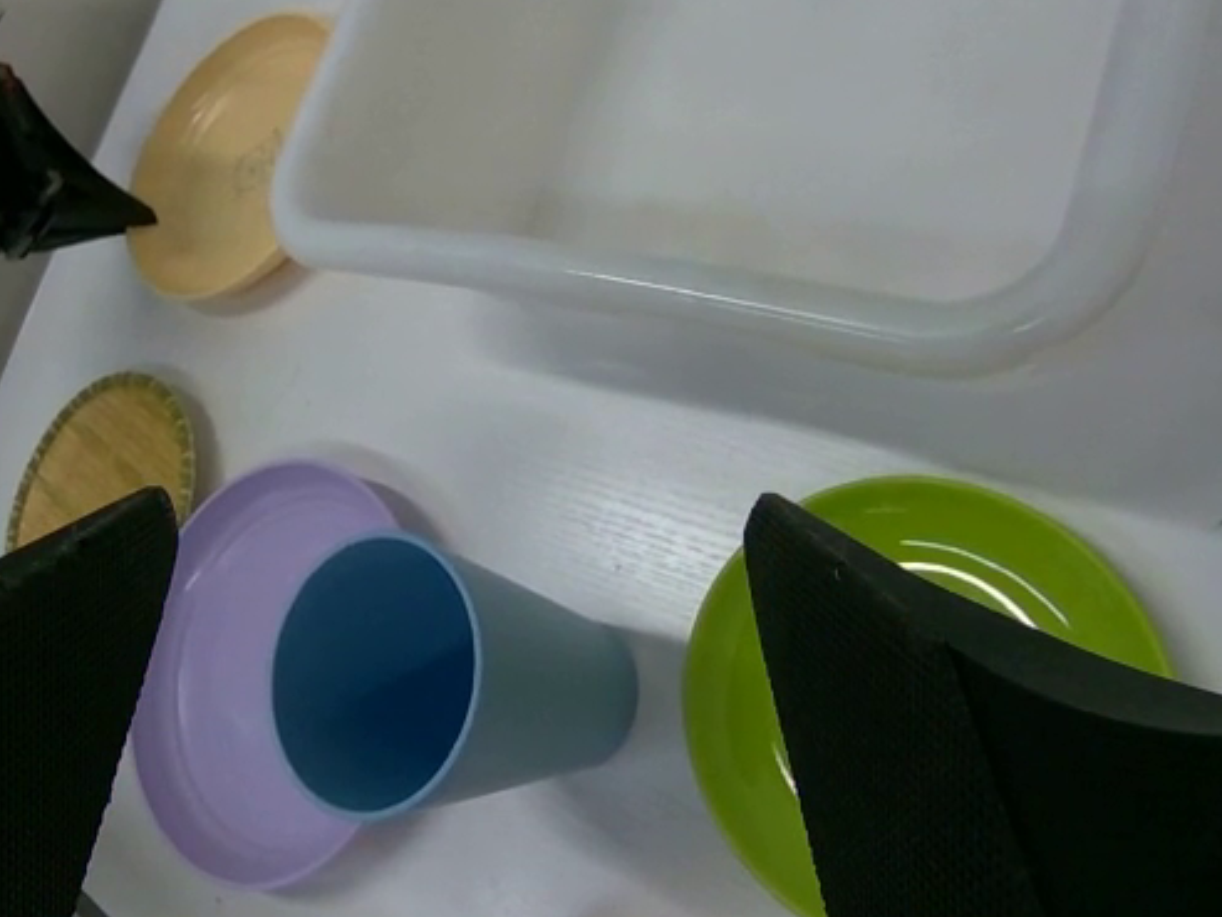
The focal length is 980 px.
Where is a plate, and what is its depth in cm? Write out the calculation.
Pixel: (221, 791)
Endpoints: (231, 882), (285, 464)
Apparent size = √((285 - 231)² + (882 - 464)²) = 421 px
Real size ≈ 20.0 cm
Depth = focal length × real size / apparent size = 980 × 20.0 / 421 = 46.6 cm
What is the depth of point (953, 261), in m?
0.361
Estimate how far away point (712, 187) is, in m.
0.432
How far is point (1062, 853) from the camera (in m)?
0.065
